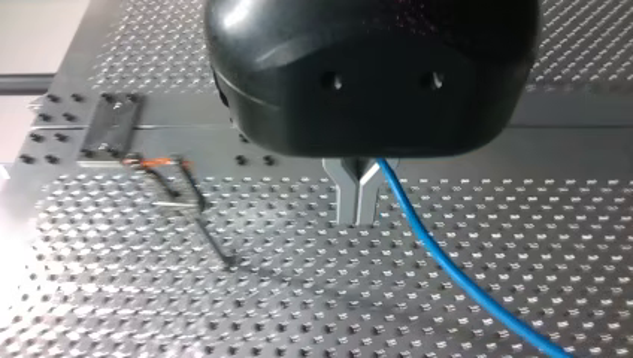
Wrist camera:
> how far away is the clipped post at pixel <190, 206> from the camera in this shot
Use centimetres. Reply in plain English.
Close to 31.5 centimeters.
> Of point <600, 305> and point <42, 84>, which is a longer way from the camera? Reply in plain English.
Point <42, 84> is further.
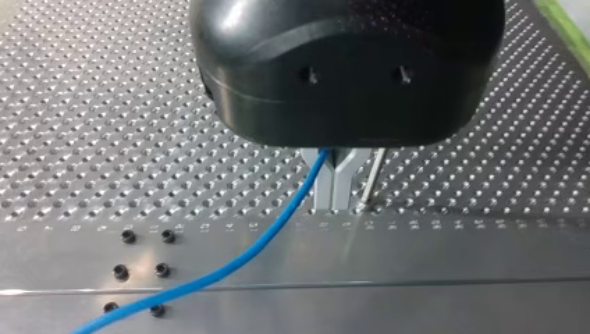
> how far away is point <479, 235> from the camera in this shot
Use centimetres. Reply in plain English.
Close to 36.8 centimeters.
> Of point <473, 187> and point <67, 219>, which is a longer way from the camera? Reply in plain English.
Point <473, 187> is further.
